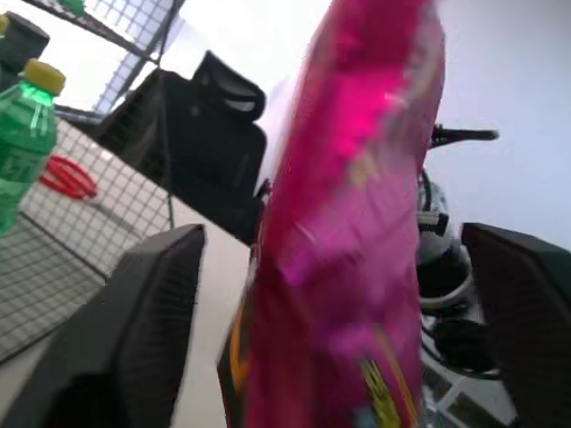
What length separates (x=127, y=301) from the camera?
6.9 cm

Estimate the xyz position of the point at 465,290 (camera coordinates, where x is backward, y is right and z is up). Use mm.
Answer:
(-393, 155, -67)

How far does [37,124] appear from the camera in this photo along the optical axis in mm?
349

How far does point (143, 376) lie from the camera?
7.0 centimetres

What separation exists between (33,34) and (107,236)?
1.132 feet

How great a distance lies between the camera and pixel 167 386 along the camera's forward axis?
78mm

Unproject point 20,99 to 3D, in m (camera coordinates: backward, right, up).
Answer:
(-0.341, -0.200, 0.086)

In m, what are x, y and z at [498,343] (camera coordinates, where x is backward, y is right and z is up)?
(-0.087, 0.041, -0.025)

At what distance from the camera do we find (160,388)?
76mm

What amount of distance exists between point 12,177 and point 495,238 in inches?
14.35

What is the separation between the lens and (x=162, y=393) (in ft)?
0.25

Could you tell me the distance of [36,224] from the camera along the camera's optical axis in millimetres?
453

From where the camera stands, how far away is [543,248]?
79 mm

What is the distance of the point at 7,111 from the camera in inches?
13.29
